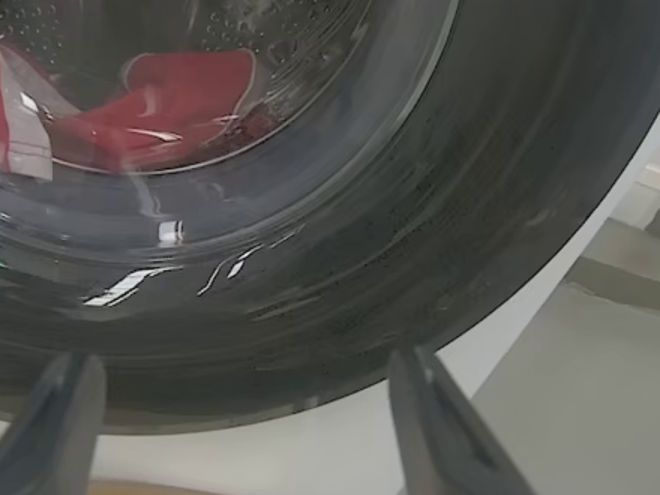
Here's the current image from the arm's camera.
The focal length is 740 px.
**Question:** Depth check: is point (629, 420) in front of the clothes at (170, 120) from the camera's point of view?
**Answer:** no

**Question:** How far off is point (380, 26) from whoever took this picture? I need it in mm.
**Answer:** 371 mm

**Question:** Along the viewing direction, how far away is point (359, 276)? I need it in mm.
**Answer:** 374 mm

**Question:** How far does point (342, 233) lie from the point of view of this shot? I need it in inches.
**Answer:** 14.6 in

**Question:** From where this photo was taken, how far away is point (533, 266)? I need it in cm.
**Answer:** 37.4 cm

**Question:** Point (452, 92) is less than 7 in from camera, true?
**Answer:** no

